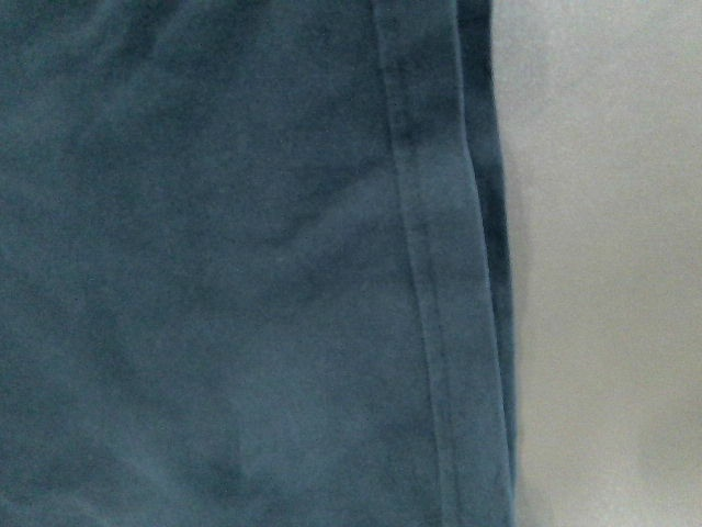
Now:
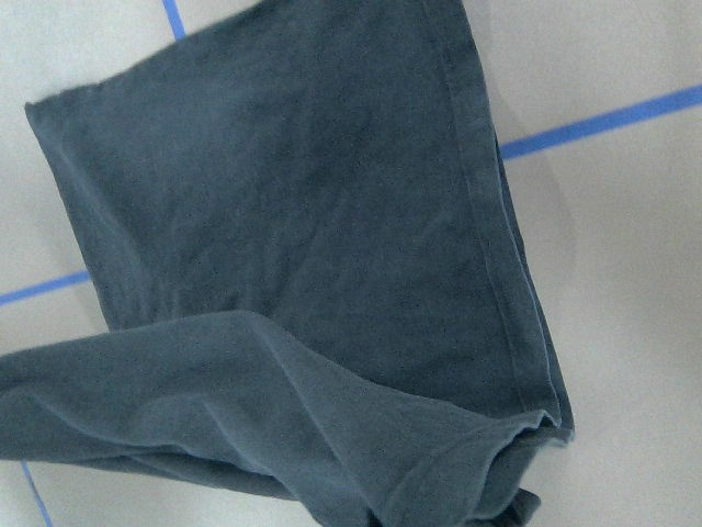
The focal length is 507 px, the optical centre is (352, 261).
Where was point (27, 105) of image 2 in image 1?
out of view
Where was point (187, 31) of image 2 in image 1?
out of view
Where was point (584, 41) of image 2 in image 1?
out of view
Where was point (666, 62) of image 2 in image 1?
out of view
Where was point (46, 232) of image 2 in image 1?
out of view
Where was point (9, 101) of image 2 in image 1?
out of view
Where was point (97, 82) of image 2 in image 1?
out of view
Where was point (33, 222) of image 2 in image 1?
out of view
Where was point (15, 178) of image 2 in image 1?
out of view
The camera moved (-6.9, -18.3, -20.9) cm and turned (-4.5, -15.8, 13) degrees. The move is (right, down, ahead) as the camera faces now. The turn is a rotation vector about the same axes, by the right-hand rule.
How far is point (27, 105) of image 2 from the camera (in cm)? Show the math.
Match in image 1: out of view, so can't triangulate
Estimated depth ~ 41.0 cm
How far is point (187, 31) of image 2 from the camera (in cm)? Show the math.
Match in image 1: out of view, so can't triangulate
Estimated depth ~ 35.4 cm
